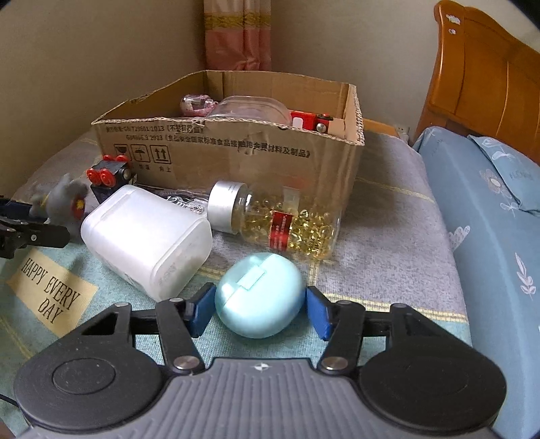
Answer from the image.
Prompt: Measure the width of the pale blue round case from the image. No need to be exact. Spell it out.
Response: Five centimetres

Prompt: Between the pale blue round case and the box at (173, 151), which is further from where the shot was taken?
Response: The box

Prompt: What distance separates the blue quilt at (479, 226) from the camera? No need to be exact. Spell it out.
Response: Forty-two centimetres

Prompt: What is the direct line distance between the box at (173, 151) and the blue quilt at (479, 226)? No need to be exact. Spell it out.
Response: Sixty-three centimetres

